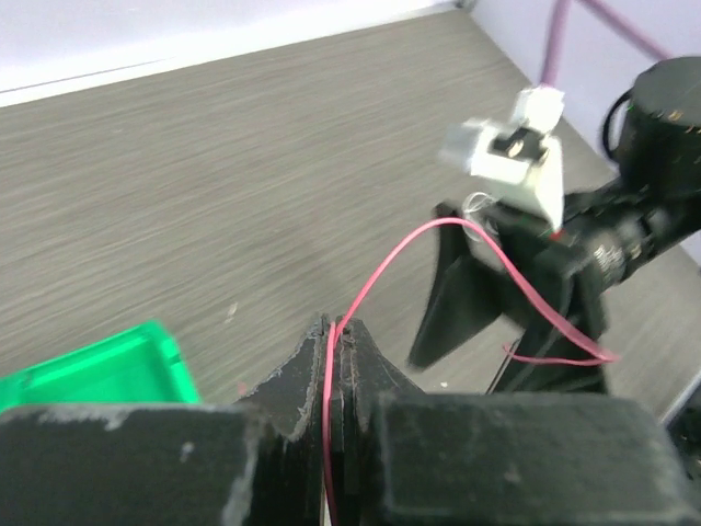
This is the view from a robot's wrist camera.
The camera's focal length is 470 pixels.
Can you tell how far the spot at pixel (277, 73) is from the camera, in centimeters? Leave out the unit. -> 66.1
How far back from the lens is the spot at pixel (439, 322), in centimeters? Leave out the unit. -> 34.4
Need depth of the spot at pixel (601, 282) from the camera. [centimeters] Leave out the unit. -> 25.5
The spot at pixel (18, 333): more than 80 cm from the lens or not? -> nope
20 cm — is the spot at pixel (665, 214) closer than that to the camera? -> nope
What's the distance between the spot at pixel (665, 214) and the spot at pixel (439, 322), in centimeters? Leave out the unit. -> 15.6
